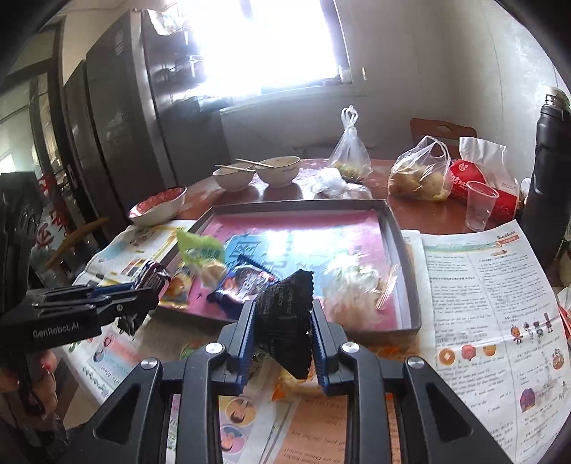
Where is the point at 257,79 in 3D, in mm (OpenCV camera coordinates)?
(-167, -1108, 1103)

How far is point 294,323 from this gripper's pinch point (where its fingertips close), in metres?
0.03

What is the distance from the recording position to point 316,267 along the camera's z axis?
0.849 ft

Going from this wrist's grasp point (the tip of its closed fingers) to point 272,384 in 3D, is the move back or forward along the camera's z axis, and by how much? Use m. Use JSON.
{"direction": "forward", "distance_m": 0.034}

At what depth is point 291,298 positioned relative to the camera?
10.2cm

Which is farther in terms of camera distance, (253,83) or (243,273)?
(253,83)

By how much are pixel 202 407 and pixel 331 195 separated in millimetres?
411

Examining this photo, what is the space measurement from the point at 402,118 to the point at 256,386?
55.74 inches

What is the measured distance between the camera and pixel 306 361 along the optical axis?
0.326ft

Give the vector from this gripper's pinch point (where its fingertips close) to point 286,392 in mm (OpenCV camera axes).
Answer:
(2, 73, 14)

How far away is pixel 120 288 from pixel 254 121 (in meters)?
1.37

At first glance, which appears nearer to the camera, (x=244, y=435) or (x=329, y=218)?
(x=244, y=435)

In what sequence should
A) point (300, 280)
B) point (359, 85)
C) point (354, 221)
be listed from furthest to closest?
point (359, 85) → point (354, 221) → point (300, 280)

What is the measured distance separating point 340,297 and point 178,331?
0.18m

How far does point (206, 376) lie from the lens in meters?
0.06

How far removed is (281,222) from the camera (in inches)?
13.97

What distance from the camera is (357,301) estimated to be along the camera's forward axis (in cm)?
14.7

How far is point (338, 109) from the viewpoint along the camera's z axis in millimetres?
1071

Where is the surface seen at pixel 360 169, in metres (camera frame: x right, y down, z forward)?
(0.181, -0.187, 0.468)

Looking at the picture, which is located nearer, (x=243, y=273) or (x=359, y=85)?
(x=243, y=273)

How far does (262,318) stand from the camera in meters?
0.10

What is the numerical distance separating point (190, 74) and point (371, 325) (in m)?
1.19

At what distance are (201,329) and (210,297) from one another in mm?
41

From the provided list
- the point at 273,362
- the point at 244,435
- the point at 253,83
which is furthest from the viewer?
the point at 253,83

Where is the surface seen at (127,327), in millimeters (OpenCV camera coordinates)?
(-131, 65, 141)

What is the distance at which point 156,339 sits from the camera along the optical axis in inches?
8.37

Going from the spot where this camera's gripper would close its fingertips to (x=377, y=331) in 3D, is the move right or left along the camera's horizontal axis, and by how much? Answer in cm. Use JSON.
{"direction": "right", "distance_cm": 7.0}
